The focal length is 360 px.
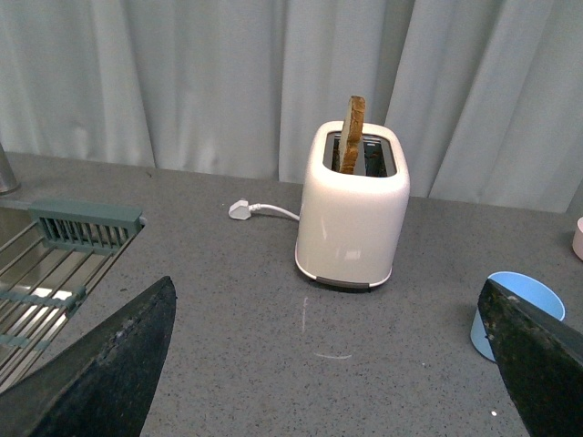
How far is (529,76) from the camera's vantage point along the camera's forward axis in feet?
1.92

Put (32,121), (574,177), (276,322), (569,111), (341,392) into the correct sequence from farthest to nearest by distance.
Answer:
(32,121) > (574,177) > (569,111) > (276,322) > (341,392)

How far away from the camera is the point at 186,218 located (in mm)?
629

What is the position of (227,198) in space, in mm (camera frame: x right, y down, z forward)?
(-121, -47, 691)

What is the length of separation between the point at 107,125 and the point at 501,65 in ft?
2.40

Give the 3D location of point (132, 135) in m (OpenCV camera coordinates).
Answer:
(-0.327, -0.183, 0.747)

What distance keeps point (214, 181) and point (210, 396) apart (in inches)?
18.65

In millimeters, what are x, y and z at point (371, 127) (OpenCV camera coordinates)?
(124, -149, 559)

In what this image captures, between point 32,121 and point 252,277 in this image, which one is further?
point 32,121

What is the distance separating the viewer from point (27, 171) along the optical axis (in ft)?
2.47

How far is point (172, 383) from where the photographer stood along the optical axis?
1.224ft

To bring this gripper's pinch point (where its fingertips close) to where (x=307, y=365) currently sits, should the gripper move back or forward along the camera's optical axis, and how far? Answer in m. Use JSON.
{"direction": "forward", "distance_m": 0.298}

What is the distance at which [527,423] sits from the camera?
0.08m

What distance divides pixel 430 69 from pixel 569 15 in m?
0.20

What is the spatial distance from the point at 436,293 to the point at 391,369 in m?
0.15

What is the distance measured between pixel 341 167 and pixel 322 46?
276 millimetres

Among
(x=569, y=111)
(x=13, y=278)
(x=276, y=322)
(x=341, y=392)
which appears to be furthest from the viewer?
(x=569, y=111)

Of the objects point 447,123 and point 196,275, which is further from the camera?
point 447,123

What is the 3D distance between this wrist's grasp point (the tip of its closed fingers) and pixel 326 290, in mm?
405

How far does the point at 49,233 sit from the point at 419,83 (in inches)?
27.55

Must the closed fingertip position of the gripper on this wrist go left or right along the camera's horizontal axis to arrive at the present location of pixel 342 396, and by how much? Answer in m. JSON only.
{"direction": "right", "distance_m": 0.043}

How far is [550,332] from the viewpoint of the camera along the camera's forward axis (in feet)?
0.25

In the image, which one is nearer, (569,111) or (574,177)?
(569,111)

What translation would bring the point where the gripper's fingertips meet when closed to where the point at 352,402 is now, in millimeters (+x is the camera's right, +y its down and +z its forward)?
(53, 163, 265)

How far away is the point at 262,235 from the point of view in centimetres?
59.7

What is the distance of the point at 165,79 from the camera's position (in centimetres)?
68.0

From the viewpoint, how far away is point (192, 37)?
24.79 inches
